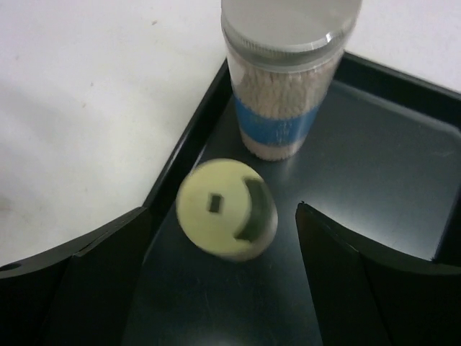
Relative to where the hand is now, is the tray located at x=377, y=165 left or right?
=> Pretty sure it's right.
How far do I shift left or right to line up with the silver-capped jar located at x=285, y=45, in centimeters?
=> Roughly 2.6 centimeters to the right.
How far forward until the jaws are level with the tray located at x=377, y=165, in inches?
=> The tray located at x=377, y=165: 3.1 inches.
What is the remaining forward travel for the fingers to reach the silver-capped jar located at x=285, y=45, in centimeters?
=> Still 2.6 centimeters.
